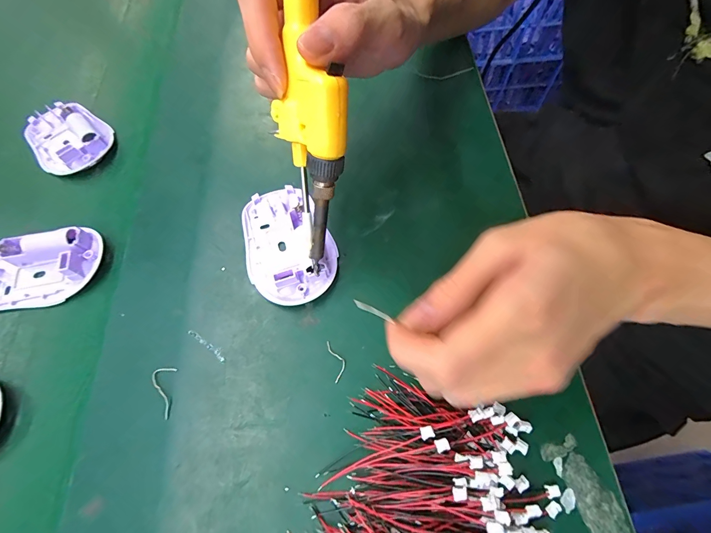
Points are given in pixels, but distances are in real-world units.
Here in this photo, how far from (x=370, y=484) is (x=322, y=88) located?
0.207 m

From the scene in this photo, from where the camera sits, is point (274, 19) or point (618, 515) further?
point (618, 515)

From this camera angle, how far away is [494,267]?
0.165 m

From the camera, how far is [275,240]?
259mm

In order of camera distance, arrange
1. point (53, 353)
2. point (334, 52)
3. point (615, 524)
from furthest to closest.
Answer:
point (53, 353) → point (615, 524) → point (334, 52)

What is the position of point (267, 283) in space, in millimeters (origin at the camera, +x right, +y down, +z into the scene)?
(-60, 12, 242)

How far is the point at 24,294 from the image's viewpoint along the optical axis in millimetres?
251

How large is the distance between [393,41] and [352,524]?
0.842ft

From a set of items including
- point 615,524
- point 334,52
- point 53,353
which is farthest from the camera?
point 53,353

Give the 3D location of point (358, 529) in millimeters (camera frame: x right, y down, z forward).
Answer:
(2, 136, 183)

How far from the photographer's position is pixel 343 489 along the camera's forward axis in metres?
0.193

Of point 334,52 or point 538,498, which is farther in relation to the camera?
point 538,498

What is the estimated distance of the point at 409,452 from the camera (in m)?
0.196

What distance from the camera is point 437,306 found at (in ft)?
0.550

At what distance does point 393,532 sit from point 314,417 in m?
0.071

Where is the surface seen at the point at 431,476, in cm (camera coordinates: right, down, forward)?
(4.1, 11.4, 18.9)

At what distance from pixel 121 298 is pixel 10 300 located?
3.28 inches

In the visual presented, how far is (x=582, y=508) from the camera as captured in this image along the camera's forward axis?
0.617 ft

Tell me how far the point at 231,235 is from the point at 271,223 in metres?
0.031

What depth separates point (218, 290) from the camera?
9.69 inches

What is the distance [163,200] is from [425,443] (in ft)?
0.870

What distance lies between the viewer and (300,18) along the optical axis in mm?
163

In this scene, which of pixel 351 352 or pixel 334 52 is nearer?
pixel 334 52
